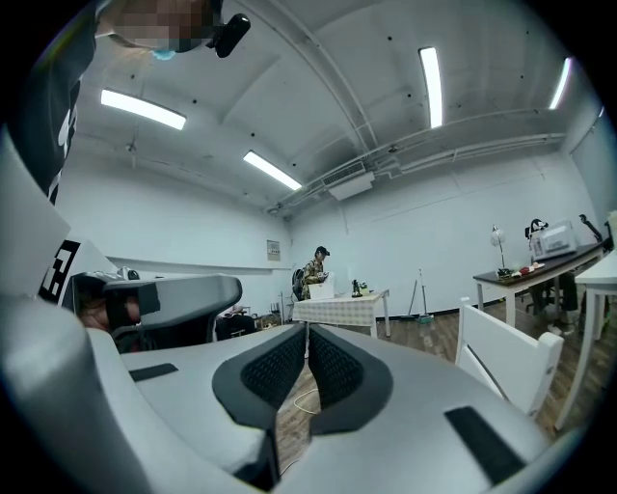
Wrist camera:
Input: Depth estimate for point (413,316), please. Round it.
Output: Roughly 7 feet
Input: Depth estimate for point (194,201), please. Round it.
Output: Roughly 8 feet
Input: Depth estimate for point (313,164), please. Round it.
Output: Roughly 10 feet
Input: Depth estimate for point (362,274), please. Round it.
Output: Roughly 10 feet
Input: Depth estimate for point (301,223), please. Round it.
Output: Roughly 14 feet
